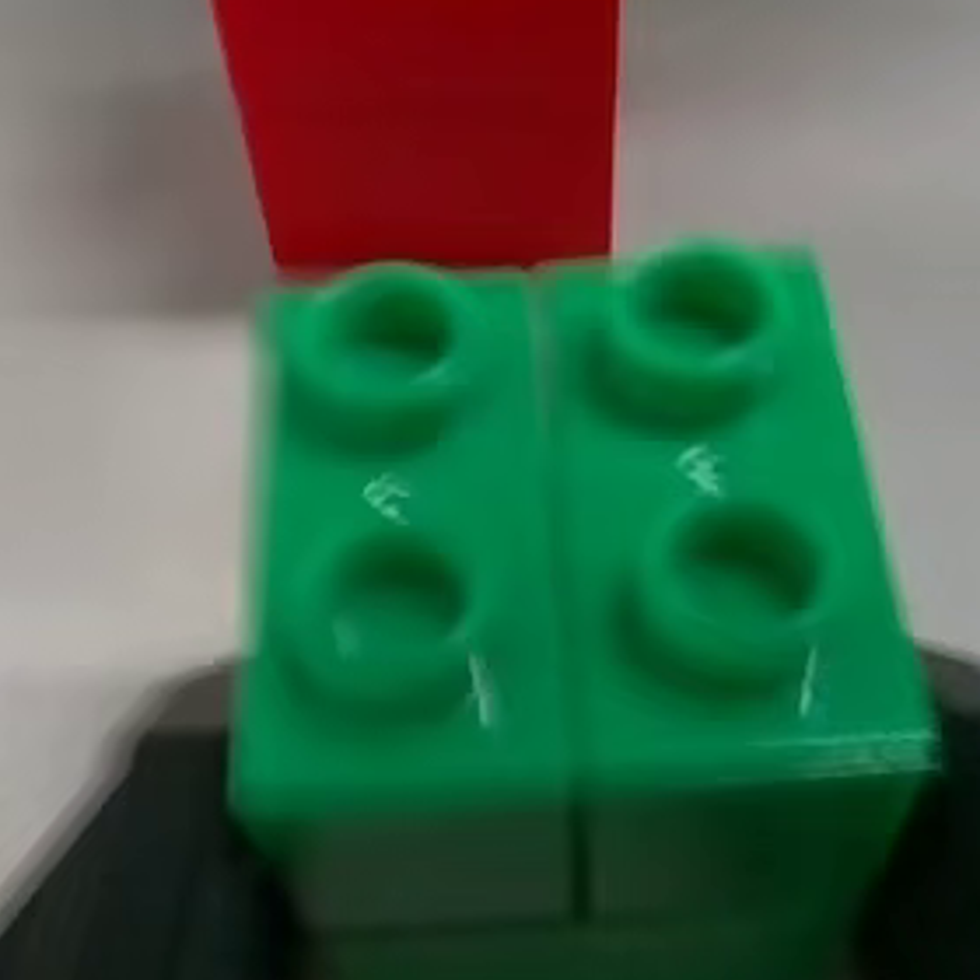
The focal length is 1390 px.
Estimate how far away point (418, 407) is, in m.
0.08
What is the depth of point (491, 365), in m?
0.08
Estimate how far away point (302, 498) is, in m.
0.08
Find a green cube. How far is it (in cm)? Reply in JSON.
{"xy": [404, 722], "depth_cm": 6.9}
